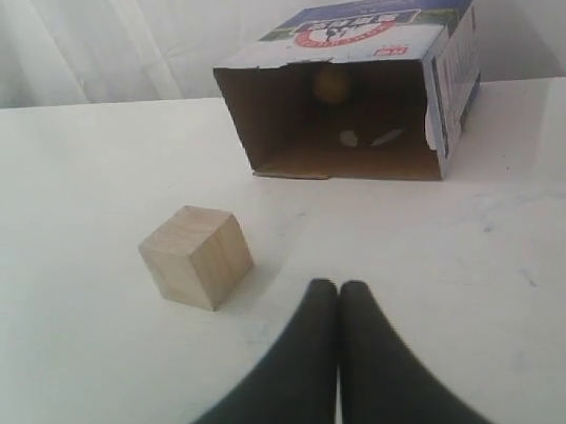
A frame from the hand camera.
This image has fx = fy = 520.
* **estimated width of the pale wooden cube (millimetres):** 92
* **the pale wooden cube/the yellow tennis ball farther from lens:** yellow tennis ball
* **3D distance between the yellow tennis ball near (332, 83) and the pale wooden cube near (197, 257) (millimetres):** 375
